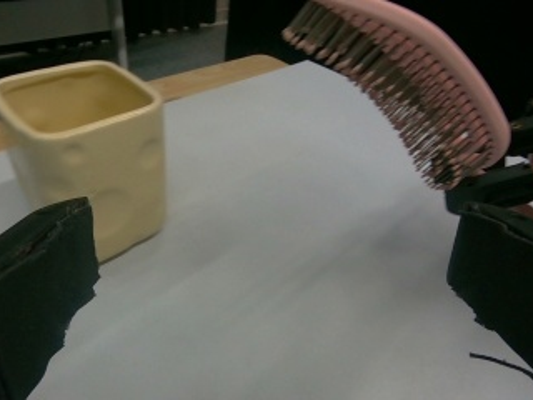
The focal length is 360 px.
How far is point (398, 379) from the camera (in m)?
0.219
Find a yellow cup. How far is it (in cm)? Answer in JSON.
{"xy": [77, 110], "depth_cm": 25.8}
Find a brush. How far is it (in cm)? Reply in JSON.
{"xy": [373, 40], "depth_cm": 14.3}
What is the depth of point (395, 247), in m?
0.303
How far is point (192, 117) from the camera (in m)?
0.421
